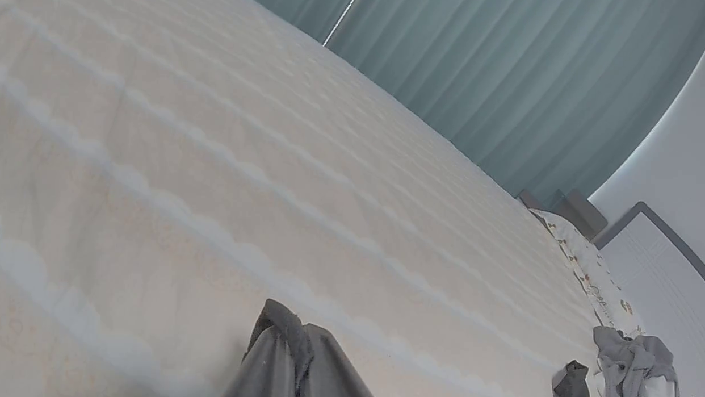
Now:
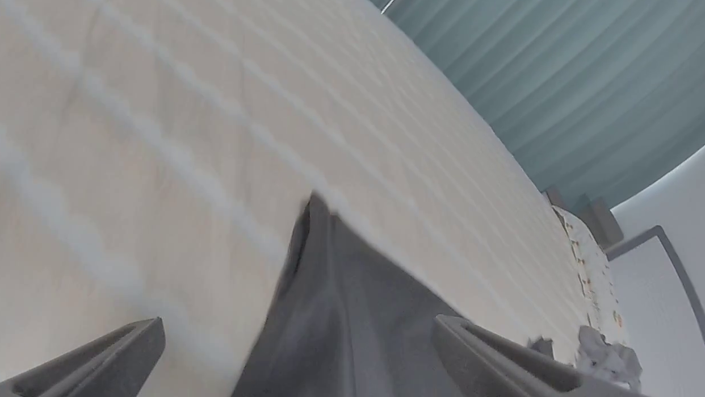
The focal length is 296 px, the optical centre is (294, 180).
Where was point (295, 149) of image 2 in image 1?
[184, 194]
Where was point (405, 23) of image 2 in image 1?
[348, 52]
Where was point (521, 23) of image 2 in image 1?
[465, 33]
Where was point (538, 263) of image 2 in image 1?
[536, 275]
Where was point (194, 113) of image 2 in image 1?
[28, 160]
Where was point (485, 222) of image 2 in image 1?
[471, 246]
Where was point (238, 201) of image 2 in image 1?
[68, 286]
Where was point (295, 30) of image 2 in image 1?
[209, 57]
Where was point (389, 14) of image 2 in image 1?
[331, 45]
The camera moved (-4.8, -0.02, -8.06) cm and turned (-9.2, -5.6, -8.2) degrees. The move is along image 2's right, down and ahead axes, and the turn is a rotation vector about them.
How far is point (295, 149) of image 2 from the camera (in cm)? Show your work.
In image 1: (184, 194)
Lens distortion: small
With the camera's turn undone = (184, 194) rotated by (9.2, 5.6, 8.2) degrees = (217, 133)
Shift in x = 217 - 295 = -78 px
Pixels from centre = 217 - 294 = -77 px
Depth = (focal length × move right - pixels from centre × move ahead) / shift = (296 × (-4.8) - (-77) × (-8.06)) / (-78) = (-1420.8 - 620.62) / (-78) = -2041.42 / (-78) = 26.2 cm
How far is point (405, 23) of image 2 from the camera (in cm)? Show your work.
In image 1: (348, 52)
Lens distortion: too large to triangulate
Depth ≈ 122.6 cm
